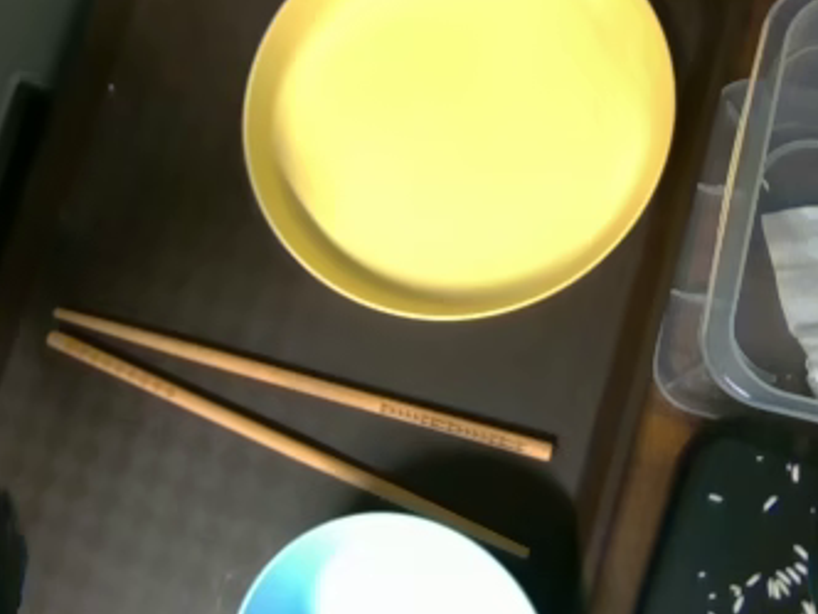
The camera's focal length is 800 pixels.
| left/right shift for the yellow plate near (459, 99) (centimetres; positive means right) | 2.2 |
| left/right shift for the wooden chopstick near (503, 440) (centimetres; use signs: + is right) | 3.9 |
| the wooden chopstick near (503, 440) forward separation from fingertips along the gripper's axis (centimetres) | 19.9 |
